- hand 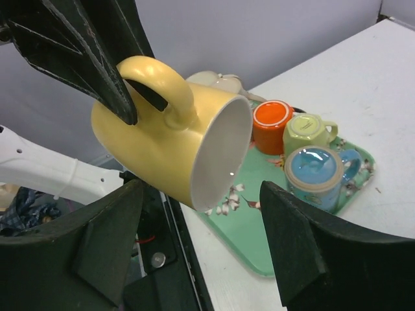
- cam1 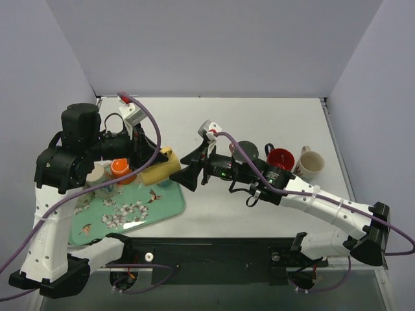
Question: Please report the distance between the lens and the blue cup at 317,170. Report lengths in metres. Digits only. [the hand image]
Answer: 0.369

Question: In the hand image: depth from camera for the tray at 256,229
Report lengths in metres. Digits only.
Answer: 0.465

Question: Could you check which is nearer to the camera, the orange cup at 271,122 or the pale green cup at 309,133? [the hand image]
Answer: pale green cup

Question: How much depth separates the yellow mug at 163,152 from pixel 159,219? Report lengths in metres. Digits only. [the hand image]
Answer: 0.386

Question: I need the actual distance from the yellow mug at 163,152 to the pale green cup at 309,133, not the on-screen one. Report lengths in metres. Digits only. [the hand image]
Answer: 0.337

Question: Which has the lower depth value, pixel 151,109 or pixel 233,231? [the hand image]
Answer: pixel 151,109

